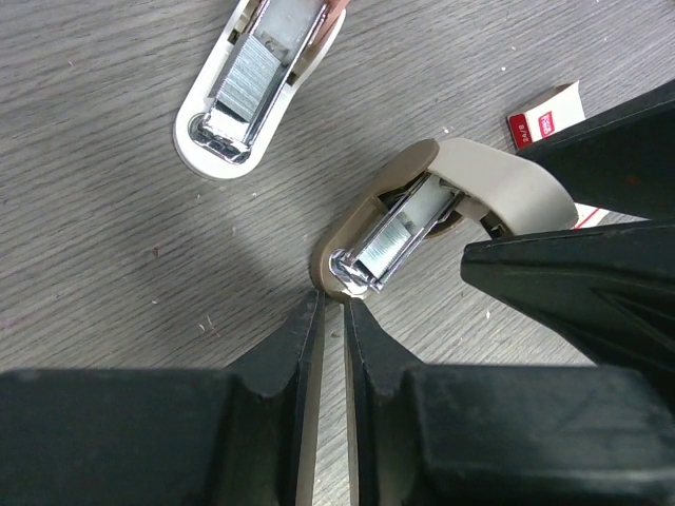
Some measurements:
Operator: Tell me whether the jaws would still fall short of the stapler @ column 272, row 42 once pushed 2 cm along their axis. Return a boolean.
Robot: true
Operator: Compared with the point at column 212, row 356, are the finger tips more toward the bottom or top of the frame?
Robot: top
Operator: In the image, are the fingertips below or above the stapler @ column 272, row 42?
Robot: below
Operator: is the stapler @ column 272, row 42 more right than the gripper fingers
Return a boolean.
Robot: false
